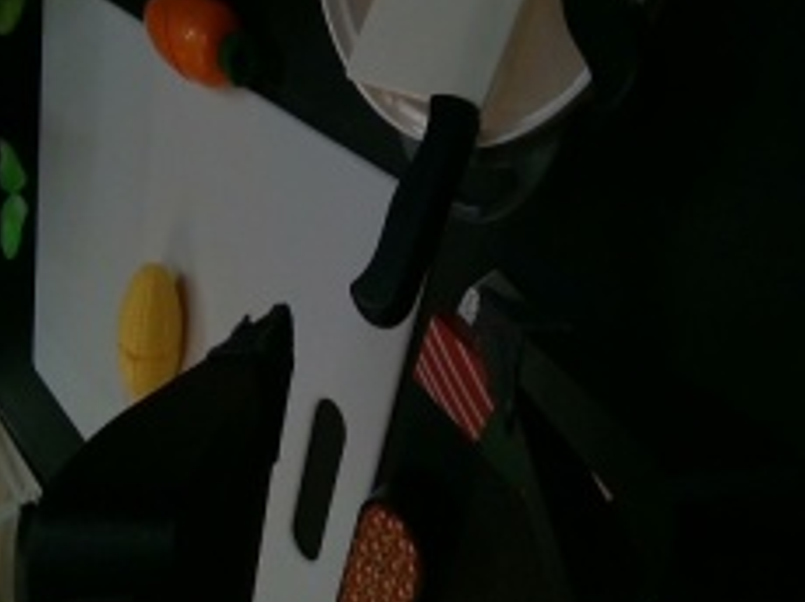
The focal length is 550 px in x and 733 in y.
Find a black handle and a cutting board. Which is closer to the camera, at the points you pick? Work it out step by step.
Black handle: at (393, 278), depth ≈ 14.4 cm
Cutting board: at (253, 208), depth ≈ 30.7 cm
Comparison: 14.4 < 30.7
Closer: black handle
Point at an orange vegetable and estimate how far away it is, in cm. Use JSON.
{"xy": [197, 33], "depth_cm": 28.4}
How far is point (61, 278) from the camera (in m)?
0.472
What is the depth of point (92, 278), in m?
0.435
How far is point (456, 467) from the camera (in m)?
0.244
